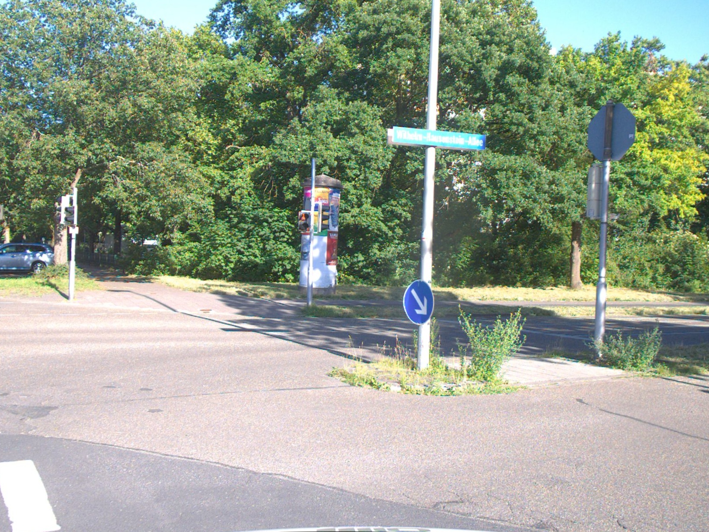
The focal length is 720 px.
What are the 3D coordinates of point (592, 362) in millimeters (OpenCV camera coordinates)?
(3901, 1505, 11853)

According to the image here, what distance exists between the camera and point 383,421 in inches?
274

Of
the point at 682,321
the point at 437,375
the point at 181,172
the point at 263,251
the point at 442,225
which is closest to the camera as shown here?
the point at 437,375

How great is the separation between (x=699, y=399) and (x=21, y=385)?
320 inches

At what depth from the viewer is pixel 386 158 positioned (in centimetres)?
3151

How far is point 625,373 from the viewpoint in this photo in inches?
427

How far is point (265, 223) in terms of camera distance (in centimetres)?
3245

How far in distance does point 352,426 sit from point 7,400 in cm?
347

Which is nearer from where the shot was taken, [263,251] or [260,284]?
[260,284]

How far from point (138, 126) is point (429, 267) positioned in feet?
48.1

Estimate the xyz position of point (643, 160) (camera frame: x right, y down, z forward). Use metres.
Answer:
(15.27, -5.30, 38.23)

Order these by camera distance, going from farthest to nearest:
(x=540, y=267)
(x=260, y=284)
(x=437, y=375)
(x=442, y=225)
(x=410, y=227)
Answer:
1. (x=540, y=267)
2. (x=442, y=225)
3. (x=410, y=227)
4. (x=260, y=284)
5. (x=437, y=375)

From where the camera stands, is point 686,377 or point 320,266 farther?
point 320,266

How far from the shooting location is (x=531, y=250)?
1811 inches

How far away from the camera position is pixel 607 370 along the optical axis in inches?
435

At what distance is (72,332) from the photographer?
42.4 feet

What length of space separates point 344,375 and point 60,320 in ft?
27.4

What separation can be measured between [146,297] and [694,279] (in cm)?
3575

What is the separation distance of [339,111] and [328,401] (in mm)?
25257

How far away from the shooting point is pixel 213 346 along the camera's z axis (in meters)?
11.9

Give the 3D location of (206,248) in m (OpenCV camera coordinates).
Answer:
(-6.94, -0.78, 33.46)

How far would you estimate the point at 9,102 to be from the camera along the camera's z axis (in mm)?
26335

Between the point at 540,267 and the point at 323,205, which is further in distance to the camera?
the point at 540,267
